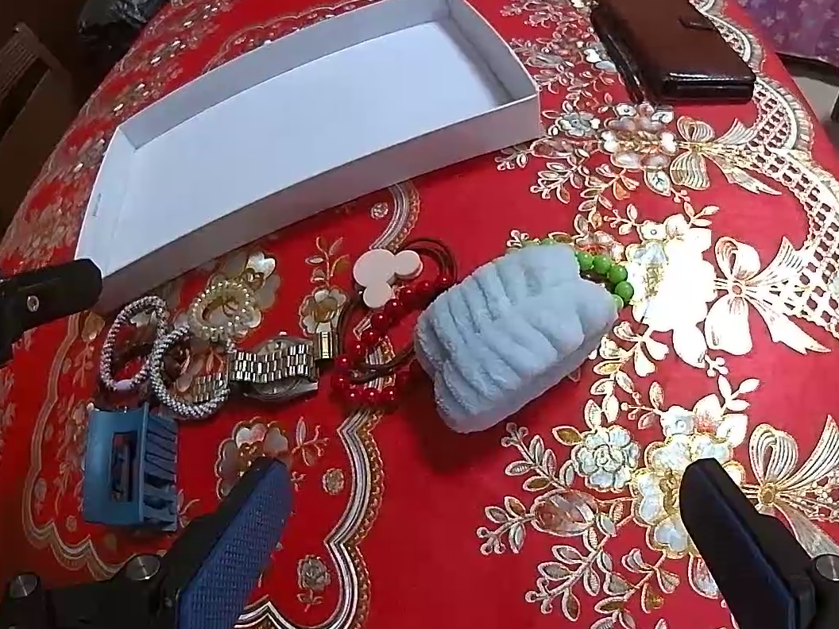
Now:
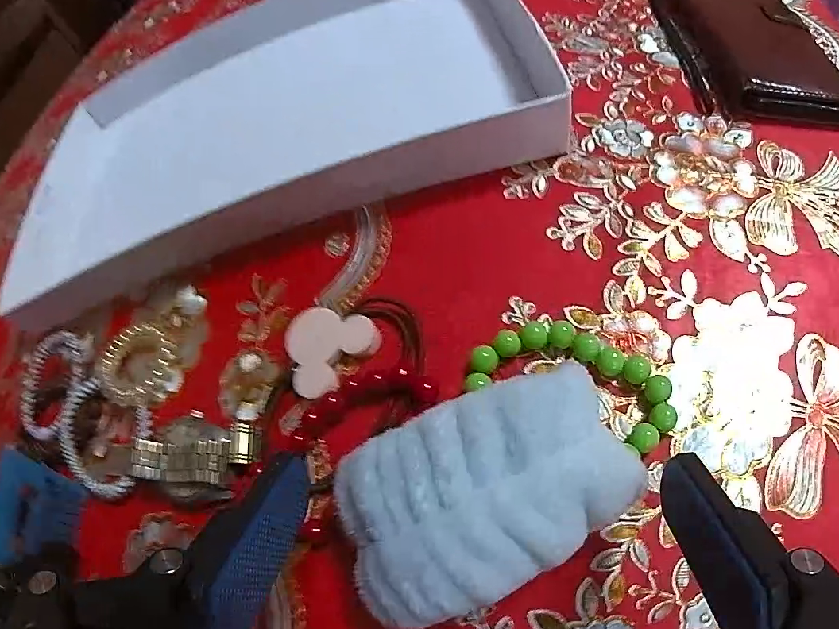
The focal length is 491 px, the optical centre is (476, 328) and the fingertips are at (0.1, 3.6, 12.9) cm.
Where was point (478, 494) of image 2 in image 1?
[514, 308]
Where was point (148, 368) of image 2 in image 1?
[226, 314]
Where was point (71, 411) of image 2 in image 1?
[160, 355]
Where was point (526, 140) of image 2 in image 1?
[508, 129]
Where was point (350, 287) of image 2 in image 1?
[394, 236]
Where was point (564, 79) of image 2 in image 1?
[533, 85]
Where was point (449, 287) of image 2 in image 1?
[466, 227]
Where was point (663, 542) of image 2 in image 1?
[638, 373]
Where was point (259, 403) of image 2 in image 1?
[333, 321]
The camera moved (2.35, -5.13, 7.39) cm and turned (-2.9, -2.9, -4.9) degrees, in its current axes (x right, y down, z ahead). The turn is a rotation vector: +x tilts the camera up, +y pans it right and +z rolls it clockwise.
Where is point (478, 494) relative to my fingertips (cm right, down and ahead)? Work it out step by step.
Match in image 1: (514, 308)
Lens distortion: small
With the camera's turn undone = (514, 308) rotated by (2.9, 2.9, 4.9) degrees = (542, 287)
Shift in y = 287 - 494 = -207 px
Pixels from centre = 287 - 328 = -41 px
Depth = (focal length * move down - pixels from centre * move ahead) / shift = (491 * (-5.13) - (-41) * 7.39) / (-207) = (-2518.83 - (-302.99)) / (-207) = -2215.84 / (-207) = 10.7 cm
Right of the camera: about 0.0 cm
Down from the camera: about 3.8 cm
Offset = (right, down, depth) - fingertips = (0.0, 3.8, 10.7) - (0.1, 3.6, 12.9) = (-0.1, 0.2, -2.2) cm
Is that point where the fingertips would close? yes
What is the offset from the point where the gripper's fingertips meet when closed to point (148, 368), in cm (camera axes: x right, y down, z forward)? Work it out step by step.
Match in image 1: (226, 314)
Lens distortion: too large to triangulate
Estimated depth: about 19.0 cm
Right of the camera: about -15.2 cm
Down from the camera: about 1.9 cm
Offset = (right, down, depth) - fingertips = (-15.2, 1.9, 19.0) - (0.1, 3.6, 12.9) = (-15.3, -1.7, 6.1) cm
Is that point where the fingertips would close? no
